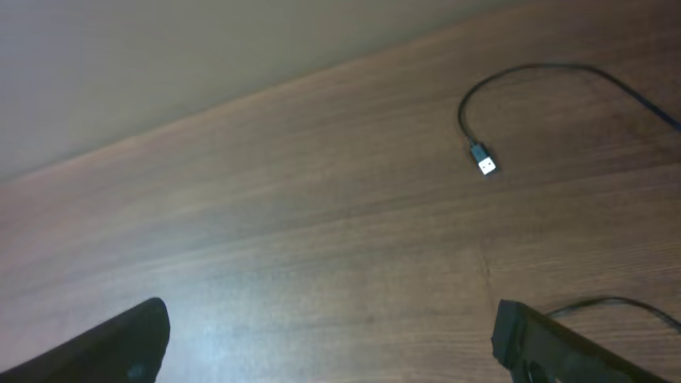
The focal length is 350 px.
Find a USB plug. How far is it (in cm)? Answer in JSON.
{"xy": [483, 159], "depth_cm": 32.2}
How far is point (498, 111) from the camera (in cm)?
34.8
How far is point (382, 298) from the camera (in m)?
0.297
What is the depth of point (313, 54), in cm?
47.1
